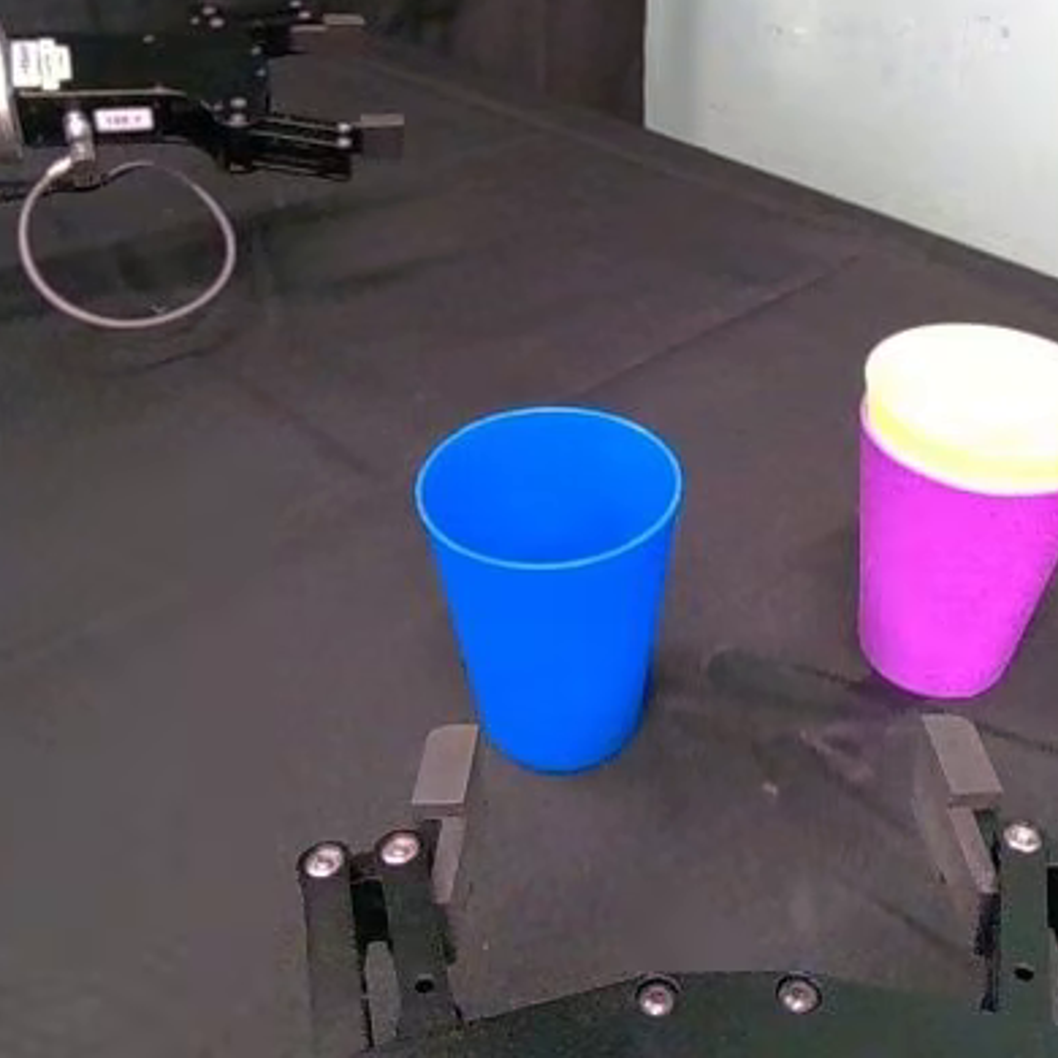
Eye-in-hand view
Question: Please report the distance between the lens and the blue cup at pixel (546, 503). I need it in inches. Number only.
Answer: 11.7

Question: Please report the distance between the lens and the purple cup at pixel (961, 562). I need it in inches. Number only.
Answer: 10.7

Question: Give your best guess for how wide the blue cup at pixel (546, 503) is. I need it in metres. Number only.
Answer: 0.053

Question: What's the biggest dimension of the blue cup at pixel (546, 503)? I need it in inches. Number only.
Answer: 3.6

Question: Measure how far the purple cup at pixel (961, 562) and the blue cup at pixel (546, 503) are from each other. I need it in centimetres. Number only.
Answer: 11.1

